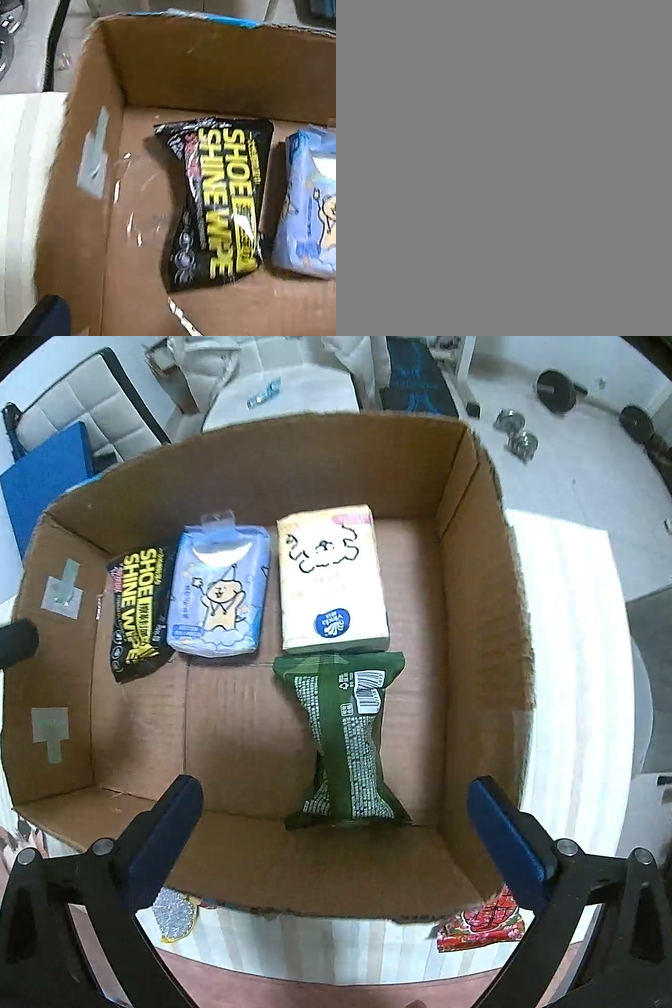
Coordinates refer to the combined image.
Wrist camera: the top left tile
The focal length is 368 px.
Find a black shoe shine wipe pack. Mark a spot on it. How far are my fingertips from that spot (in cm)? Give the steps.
Where the fingertips would meet: pixel (201, 286), depth ≈ 13.1 cm
Black shoe shine wipe pack: pixel (220, 202), depth ≈ 22.8 cm
Ahead = object depth - fingertip depth = 22.8 - 13.1 = 9.7 cm
Right of the fingertips ≈ 1.1 cm
Down from the fingertips ≈ -2.8 cm
Total distance = √(ahead² + right² + down²) = √(9.7² + 1.1² + (-2.8)²) = 10.2 cm
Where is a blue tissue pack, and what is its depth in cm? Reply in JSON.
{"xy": [329, 208], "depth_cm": 22.8}
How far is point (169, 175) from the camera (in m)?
0.252
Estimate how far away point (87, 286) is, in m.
0.205
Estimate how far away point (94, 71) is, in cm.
18.3
